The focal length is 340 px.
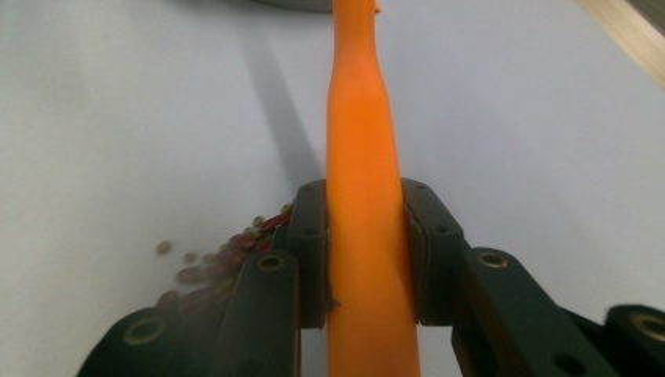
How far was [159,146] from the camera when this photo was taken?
0.171 m

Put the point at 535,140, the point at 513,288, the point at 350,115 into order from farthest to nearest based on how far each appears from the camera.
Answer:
the point at 535,140
the point at 350,115
the point at 513,288

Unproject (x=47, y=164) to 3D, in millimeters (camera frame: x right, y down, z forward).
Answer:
(-134, -11, 159)

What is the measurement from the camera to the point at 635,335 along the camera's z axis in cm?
5.3

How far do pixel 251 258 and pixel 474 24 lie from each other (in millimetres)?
261

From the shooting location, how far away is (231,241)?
6.00 inches

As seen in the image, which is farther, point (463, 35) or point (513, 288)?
point (463, 35)

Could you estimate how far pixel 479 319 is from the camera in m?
0.060

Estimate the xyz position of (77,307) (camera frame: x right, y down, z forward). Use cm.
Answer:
(-10.0, 4.7, 13.2)

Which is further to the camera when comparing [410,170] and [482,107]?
[482,107]

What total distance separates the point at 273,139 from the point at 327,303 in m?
0.119

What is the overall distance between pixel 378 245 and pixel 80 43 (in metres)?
0.219

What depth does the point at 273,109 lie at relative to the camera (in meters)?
0.192

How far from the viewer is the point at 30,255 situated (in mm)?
139

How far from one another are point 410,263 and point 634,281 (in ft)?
0.515

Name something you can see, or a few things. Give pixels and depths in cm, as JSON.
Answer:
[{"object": "handle", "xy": [361, 118], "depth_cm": 9.6}]

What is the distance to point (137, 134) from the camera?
0.568 ft

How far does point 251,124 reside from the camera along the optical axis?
18.5 cm
